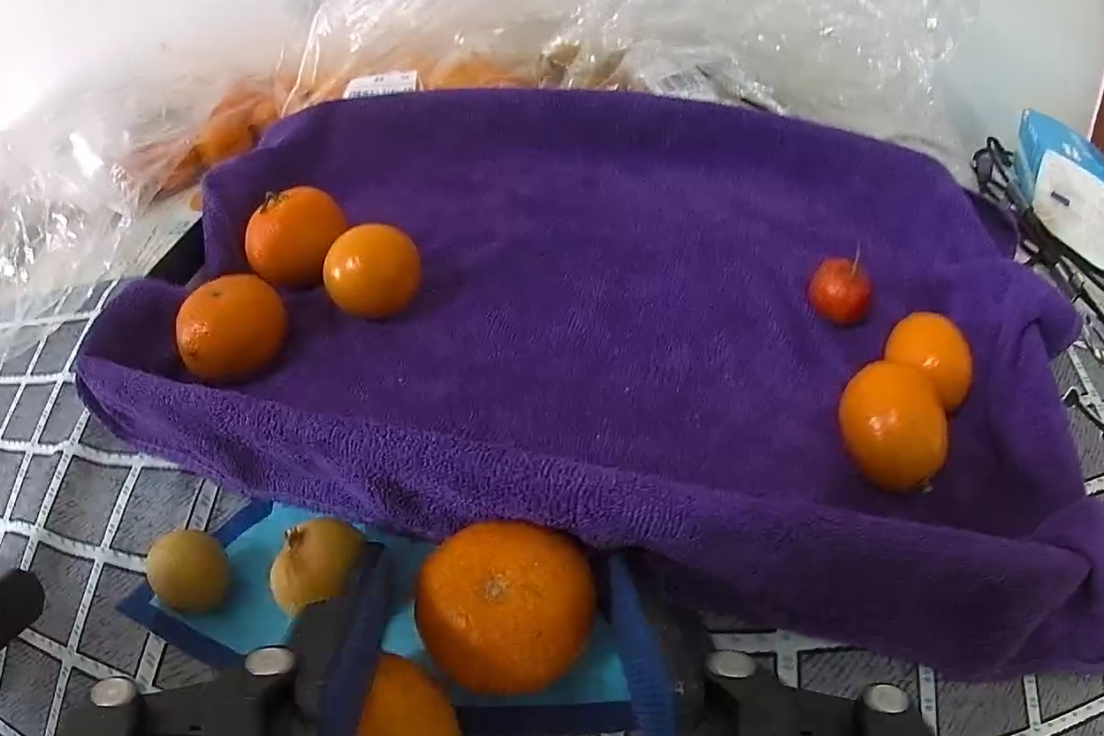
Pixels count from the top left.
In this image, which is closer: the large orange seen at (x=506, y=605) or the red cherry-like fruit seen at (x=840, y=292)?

the large orange

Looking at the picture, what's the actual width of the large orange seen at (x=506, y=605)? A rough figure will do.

about 0.04 metres

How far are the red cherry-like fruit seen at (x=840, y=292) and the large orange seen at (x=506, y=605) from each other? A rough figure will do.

about 0.15 metres

